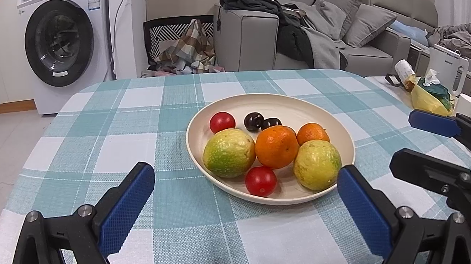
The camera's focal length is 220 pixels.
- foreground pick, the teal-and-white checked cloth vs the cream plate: teal-and-white checked cloth
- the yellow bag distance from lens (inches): 20
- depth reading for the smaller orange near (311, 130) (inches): 9
